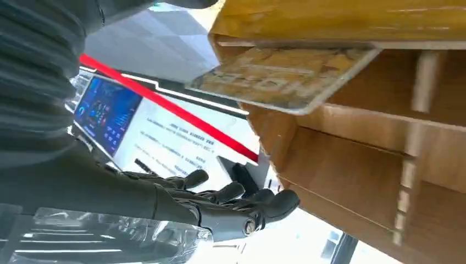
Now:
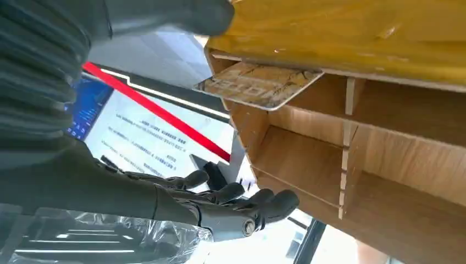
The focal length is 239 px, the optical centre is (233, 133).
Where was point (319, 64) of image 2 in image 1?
[372, 37]
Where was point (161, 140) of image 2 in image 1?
[190, 142]
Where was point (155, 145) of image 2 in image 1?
[184, 147]
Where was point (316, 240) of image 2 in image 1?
[353, 243]
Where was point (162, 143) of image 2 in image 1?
[191, 145]
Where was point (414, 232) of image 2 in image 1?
out of view
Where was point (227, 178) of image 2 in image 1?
[256, 179]
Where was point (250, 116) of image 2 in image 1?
[272, 117]
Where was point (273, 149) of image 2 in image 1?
[303, 155]
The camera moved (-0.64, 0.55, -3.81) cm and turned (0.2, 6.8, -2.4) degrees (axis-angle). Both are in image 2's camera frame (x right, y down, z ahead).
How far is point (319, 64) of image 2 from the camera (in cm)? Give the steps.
Match in image 1: (372, 37)
Lens distortion: small
Without the rotation = (372, 37) rotated by (-0.2, -6.8, 2.4) degrees = (340, 49)
Disparity in x = 340 − 319 = 21 px
Pixels from centre = 340 − 233 = 107 px
Depth = (focal length × move right − pixels from centre × move ahead) / disparity = (239 × (-0.64) − 107 × (-3.81)) / 21 = (-152.96 − (-407.67)) / 21 = 254.71 / 21 = 12.1 cm
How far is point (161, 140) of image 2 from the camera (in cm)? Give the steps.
Match in image 1: (190, 142)
Lens distortion: small
Without the rotation = (190, 142) rotated by (-0.2, -6.8, 2.4) degrees = (160, 141)
Disparity in x = 160 − 161 = -1 px, too small to triangulate
Depth by eye ≈ 371.6 cm
